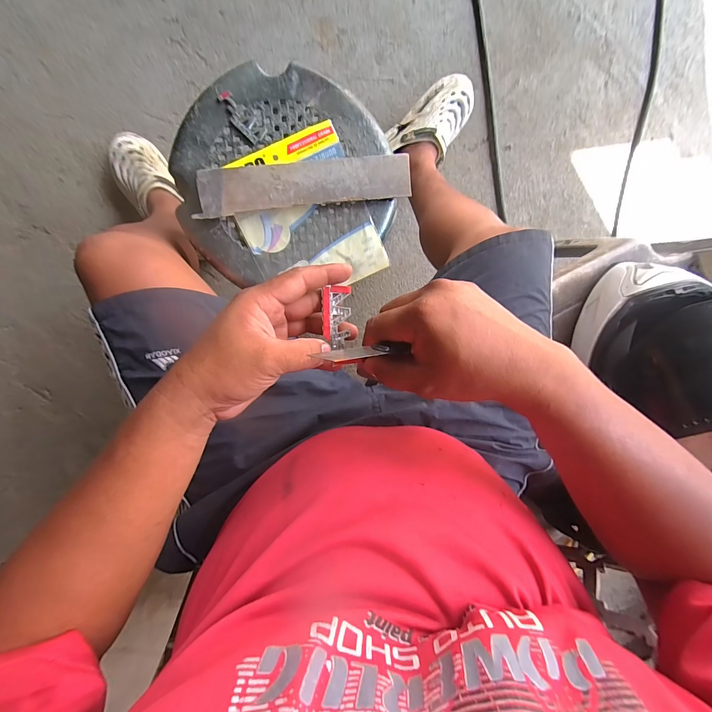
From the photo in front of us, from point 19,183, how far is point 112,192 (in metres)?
0.207

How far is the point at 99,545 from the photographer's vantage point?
0.778 feet

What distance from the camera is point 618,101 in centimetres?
89.8

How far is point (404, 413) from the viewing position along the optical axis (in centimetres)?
41.7

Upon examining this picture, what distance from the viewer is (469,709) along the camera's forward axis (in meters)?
0.162

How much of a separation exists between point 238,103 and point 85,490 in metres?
0.489

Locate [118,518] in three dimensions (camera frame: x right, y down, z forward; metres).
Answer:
(-0.172, 0.118, 0.242)

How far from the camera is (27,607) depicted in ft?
0.737

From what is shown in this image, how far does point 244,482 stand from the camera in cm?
37.6

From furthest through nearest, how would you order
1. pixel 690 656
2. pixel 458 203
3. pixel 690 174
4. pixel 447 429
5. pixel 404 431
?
1. pixel 690 174
2. pixel 458 203
3. pixel 447 429
4. pixel 404 431
5. pixel 690 656

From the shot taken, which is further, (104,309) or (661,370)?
(661,370)

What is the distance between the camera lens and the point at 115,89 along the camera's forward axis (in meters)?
0.799

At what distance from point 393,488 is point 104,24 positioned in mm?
1200

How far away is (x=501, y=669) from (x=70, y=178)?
1.185 meters

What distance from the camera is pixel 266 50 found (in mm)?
816

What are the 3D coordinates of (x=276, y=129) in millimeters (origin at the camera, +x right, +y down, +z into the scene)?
(-110, -316, 466)

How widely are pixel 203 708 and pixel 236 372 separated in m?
0.180

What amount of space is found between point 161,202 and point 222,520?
68.1 cm

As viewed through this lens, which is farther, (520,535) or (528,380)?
(520,535)

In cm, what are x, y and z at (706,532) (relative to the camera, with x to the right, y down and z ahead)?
(24.9, 12.5, 23.6)

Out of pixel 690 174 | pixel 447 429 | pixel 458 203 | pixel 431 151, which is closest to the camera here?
pixel 447 429

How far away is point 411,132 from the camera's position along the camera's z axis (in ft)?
2.503

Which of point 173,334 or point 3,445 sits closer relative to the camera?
point 173,334
